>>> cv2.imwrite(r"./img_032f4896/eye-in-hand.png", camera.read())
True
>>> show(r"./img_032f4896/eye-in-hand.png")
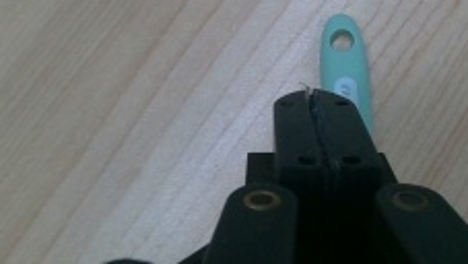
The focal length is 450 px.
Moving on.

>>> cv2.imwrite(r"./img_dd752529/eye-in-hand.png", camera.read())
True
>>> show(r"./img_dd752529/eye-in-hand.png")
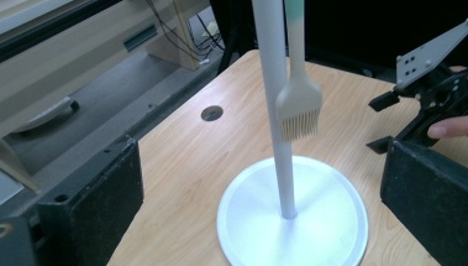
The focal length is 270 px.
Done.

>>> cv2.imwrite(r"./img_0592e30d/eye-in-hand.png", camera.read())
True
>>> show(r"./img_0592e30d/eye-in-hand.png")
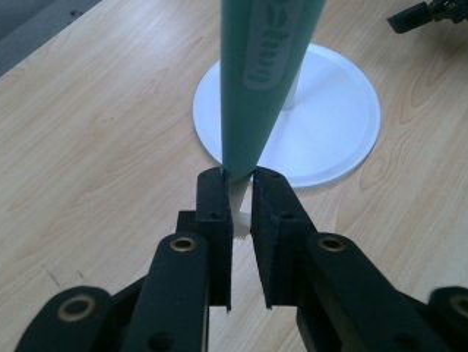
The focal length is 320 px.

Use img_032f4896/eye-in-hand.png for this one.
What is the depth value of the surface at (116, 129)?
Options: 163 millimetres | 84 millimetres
163 millimetres

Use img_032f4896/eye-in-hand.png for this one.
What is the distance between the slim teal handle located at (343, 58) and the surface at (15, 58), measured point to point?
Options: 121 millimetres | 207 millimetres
121 millimetres

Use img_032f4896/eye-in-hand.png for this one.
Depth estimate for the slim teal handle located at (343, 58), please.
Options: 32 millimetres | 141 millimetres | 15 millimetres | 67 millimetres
141 millimetres

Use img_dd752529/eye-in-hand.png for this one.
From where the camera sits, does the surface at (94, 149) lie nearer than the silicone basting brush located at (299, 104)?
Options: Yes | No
No

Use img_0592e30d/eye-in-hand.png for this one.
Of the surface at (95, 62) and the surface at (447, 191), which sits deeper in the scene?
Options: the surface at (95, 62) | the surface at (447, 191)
the surface at (95, 62)

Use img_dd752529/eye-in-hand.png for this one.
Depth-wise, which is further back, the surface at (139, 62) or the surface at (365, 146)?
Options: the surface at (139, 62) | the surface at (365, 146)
the surface at (139, 62)

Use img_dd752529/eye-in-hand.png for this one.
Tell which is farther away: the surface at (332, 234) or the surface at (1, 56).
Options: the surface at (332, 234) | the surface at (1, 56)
the surface at (1, 56)

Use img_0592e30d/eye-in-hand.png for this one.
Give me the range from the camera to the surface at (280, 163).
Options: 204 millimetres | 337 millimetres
337 millimetres

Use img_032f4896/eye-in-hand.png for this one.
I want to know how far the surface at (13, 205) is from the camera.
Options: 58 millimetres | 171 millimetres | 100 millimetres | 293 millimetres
171 millimetres

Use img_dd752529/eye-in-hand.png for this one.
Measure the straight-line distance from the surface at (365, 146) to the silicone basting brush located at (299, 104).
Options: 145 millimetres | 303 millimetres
303 millimetres

